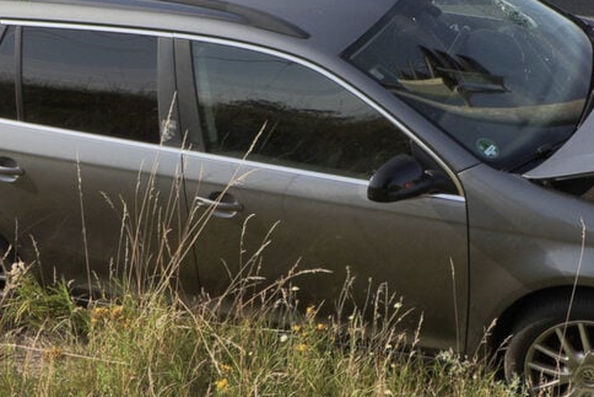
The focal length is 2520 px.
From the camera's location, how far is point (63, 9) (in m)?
9.23

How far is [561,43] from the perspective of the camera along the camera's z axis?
9.79 meters

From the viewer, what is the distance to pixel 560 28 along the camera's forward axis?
10014 mm

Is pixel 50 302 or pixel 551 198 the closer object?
pixel 551 198

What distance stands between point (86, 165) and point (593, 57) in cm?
214

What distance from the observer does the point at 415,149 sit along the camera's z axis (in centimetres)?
817

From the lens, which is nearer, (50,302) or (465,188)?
(465,188)

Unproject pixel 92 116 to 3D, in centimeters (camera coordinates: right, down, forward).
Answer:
(-74, -30, 908)

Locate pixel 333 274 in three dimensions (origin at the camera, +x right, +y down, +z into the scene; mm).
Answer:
(122, 257, 8511)

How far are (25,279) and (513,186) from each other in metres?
2.27

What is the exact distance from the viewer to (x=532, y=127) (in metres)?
8.65

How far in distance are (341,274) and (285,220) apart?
0.26m

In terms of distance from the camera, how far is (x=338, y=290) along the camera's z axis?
28.0ft

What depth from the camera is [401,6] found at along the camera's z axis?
913cm

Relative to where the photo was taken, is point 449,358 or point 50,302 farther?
point 50,302

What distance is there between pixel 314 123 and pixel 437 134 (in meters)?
0.49

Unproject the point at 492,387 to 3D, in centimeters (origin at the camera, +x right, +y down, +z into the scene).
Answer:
(62, 60, 803)

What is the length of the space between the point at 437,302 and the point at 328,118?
72cm

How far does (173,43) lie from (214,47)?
0.53 ft

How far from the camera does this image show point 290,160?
28.0 ft

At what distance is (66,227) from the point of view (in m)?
9.27
